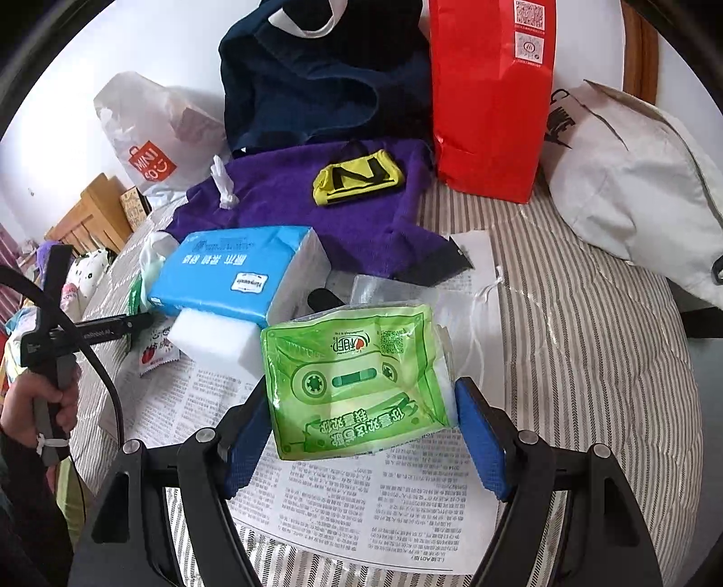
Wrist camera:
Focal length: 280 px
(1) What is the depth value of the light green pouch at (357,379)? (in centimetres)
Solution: 10.2
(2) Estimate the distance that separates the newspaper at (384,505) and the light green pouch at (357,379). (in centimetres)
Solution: 9.5
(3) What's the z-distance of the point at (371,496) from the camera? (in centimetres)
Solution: 13.7
